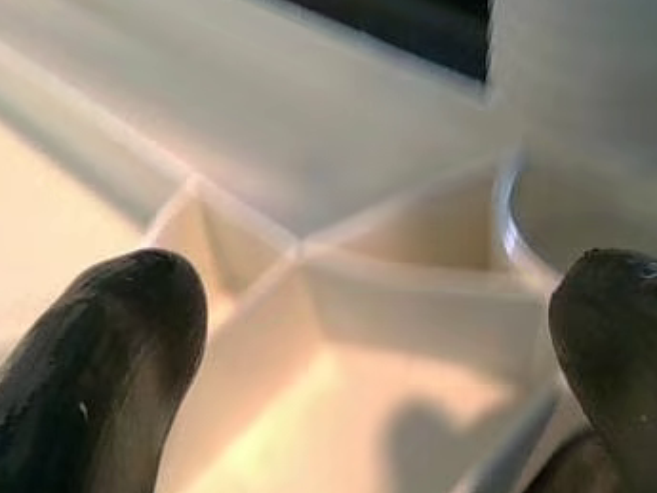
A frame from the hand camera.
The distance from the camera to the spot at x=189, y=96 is 20 cm.
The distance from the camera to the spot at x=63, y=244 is 18 cm.
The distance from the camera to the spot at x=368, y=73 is 18 cm.
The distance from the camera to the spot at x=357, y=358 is 15 cm.
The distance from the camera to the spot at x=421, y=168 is 17 cm.
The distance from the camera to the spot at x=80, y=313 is 8 cm.
